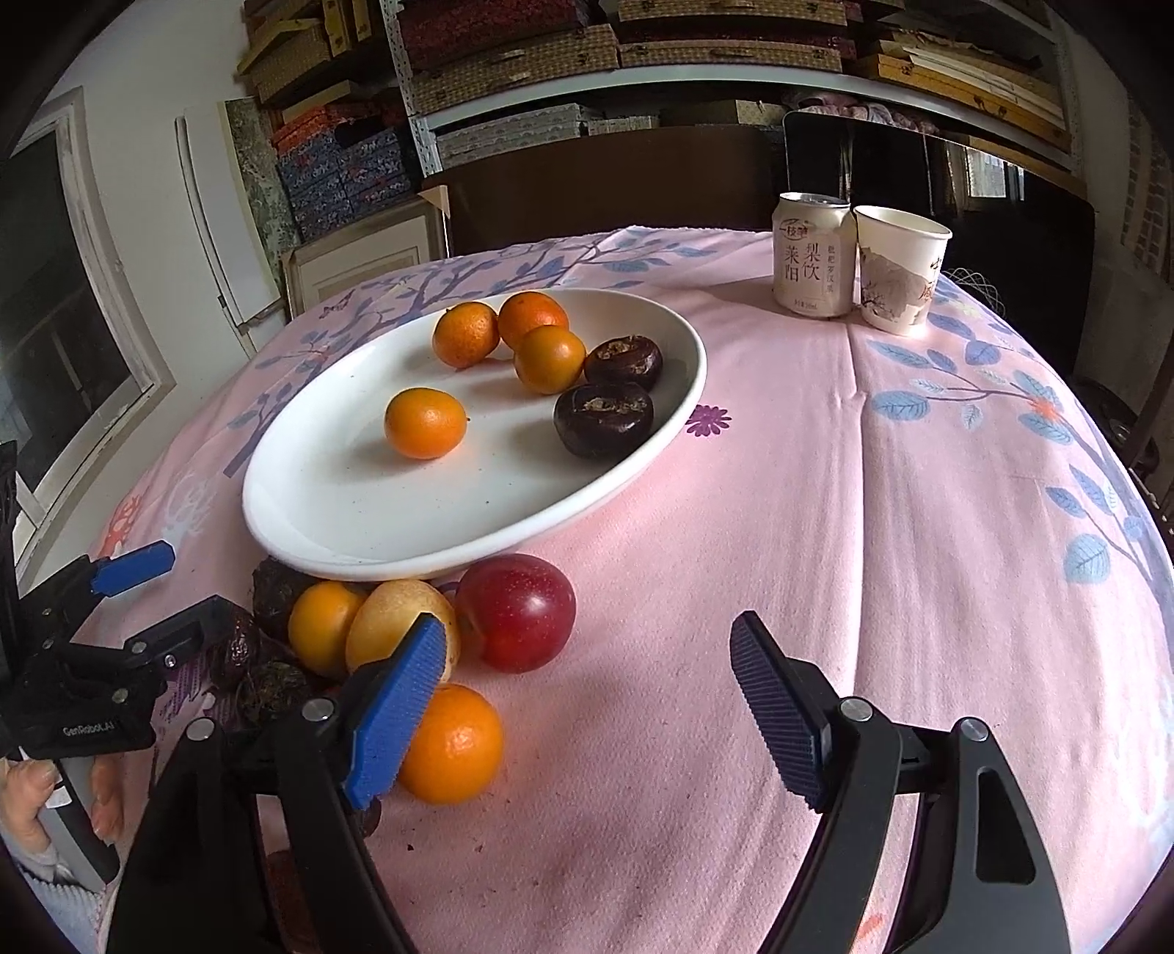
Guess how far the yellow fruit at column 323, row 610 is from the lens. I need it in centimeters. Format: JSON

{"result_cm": 13}

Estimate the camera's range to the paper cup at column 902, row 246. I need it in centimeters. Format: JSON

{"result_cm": 20}

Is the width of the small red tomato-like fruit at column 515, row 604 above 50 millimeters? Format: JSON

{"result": false}

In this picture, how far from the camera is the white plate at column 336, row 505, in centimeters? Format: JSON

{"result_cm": 21}

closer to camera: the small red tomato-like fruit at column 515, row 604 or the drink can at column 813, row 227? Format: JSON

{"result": "small red tomato-like fruit"}

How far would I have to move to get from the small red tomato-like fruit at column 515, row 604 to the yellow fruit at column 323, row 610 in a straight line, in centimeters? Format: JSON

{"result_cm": 7}

